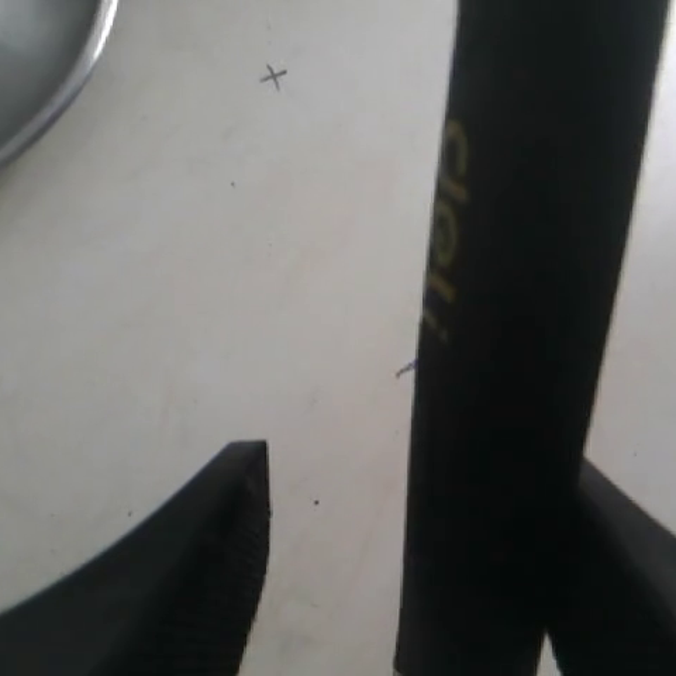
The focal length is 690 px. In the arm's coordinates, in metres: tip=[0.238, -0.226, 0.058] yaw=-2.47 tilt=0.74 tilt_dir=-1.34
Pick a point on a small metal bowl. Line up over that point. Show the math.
Small metal bowl: pixel (23, 55)
Going straight down, the gripper lands at: (296, 501)
Offset right in the picture ≈ -0.084 m
Offset up in the picture ≈ 0.121 m
Picture right, in the arm's axes = (cos(yaw), sin(yaw)) = (cos(-2.47), sin(-2.47)) = (-0.783, -0.622)
Picture up, in the arm's axes = (-sin(yaw), cos(yaw)) = (0.622, -0.783)
Move = offset right * picture right + offset up * picture up = -0.084 * (-0.783, -0.622) + 0.121 * (0.622, -0.783) = (0.141, -0.042) m
Target = tip + move = (0.238, -0.226) + (0.141, -0.042) = (0.379, -0.268) m
Distance to move = sqrt(0.141^2 + (-0.042)^2) = 0.147 m
Lined up to begin with (within 0.02 m)? 0.147 >= 0.02, so no
